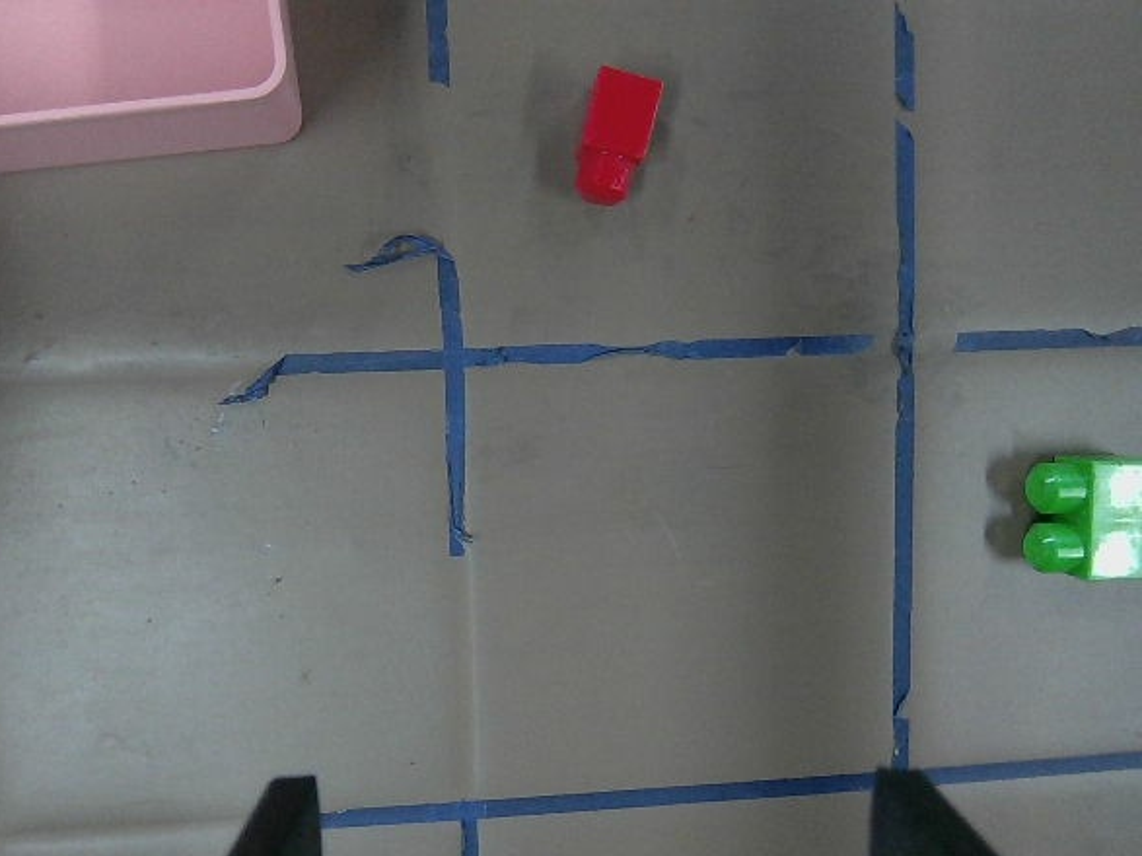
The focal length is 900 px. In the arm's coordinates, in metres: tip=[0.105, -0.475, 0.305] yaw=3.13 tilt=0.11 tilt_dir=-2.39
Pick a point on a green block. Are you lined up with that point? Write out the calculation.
Green block: pixel (1084, 535)
Where the gripper would land: (501, 559)
Offset right in the picture ≈ 0.299 m
Offset up in the picture ≈ 0.005 m
Picture right, in the arm's axes = (cos(yaw), sin(yaw)) = (cos(3.13), sin(3.13)) = (-1.000, 0.012)
Picture up, in the arm's axes = (-sin(yaw), cos(yaw)) = (-0.012, -1.000)
Move = offset right * picture right + offset up * picture up = 0.299 * (-1.000, 0.012) + 0.005 * (-0.012, -1.000) = (-0.299, -0.001) m
New position = tip + move = (0.105, -0.475) + (-0.299, -0.001) = (-0.194, -0.476) m
Length of the move = sqrt((-0.299)^2 + (-0.001)^2) = 0.299 m
Lined up (within 0.02 m)? 0.299 >= 0.02, so no
